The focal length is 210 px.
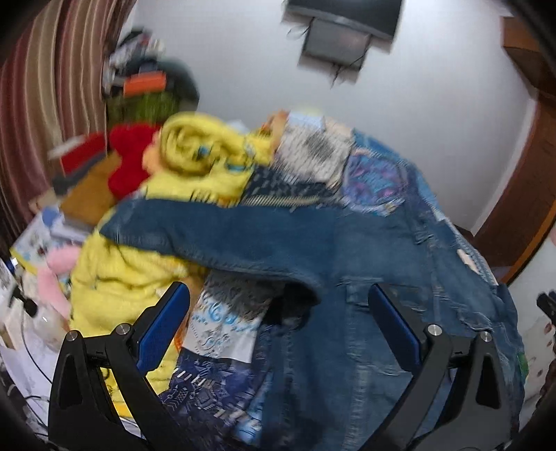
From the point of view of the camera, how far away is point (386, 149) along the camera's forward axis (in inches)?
29.36

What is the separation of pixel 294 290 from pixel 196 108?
157.8 centimetres

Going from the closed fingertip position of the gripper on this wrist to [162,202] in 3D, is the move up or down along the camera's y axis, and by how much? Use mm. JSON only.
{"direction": "up", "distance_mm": 71}

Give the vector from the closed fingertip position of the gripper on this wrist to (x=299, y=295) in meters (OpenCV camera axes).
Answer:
(0.027, 0.057, 0.138)

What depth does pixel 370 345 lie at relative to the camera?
0.216 m

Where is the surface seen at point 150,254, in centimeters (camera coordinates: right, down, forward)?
(-17.9, 4.2, 25.9)

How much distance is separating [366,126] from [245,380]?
5.165 ft

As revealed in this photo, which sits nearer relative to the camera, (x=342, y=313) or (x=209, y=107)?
(x=342, y=313)

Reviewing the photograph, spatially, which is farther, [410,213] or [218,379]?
[410,213]

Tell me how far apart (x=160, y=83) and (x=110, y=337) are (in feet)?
4.564

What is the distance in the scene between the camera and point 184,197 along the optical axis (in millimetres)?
349

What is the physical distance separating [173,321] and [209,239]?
0.203 metres

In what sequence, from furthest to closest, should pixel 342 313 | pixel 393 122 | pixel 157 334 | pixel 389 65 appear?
1. pixel 393 122
2. pixel 389 65
3. pixel 342 313
4. pixel 157 334

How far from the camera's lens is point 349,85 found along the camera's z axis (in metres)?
1.158

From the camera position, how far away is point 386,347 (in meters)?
0.209

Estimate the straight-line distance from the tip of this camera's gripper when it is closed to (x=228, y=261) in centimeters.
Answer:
13.5

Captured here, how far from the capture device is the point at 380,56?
972 mm

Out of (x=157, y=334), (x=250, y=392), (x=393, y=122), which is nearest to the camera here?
(x=157, y=334)

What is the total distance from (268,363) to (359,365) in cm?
10.3

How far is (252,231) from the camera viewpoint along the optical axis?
0.297m

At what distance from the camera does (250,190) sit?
39.0cm

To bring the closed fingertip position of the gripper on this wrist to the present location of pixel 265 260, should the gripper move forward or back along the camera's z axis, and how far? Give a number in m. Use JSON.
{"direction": "forward", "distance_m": 0.110}

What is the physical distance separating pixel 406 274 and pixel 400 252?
51 millimetres

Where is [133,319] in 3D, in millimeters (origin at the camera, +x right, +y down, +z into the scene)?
(-179, 119, 202)

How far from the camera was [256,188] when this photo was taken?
0.395 meters

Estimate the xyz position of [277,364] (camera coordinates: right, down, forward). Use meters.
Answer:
(-0.001, 0.158, 0.205)
